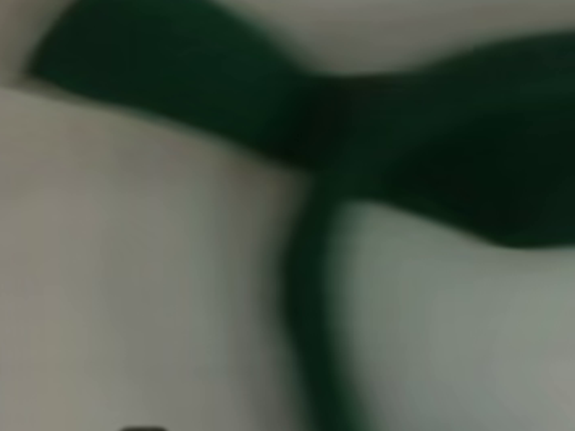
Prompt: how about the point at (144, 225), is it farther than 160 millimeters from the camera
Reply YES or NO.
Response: YES

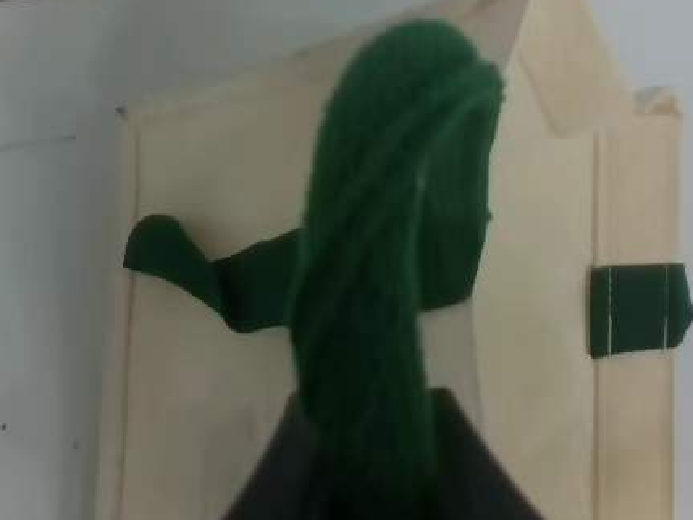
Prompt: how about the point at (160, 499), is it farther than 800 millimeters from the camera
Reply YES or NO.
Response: NO

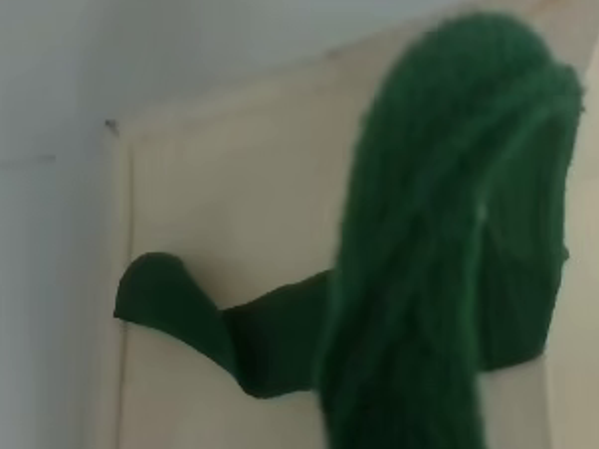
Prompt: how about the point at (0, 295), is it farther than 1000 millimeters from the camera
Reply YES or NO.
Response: NO

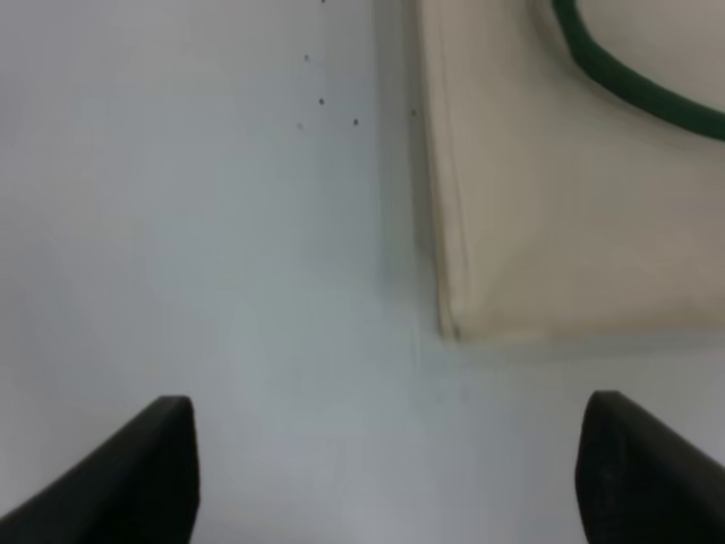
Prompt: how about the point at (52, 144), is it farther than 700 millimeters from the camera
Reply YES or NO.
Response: NO

